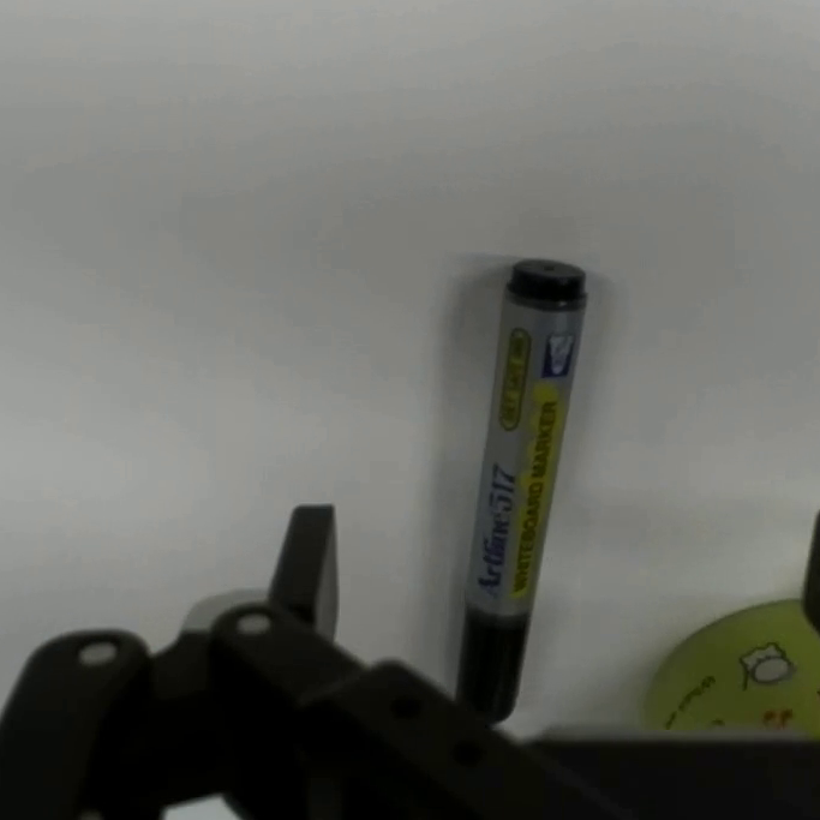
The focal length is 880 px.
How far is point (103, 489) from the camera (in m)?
0.237
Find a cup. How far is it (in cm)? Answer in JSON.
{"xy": [752, 676], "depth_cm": 22.0}
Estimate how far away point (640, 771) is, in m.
0.091
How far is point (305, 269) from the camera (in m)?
0.208
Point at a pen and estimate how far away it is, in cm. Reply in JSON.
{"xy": [544, 292], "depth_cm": 19.2}
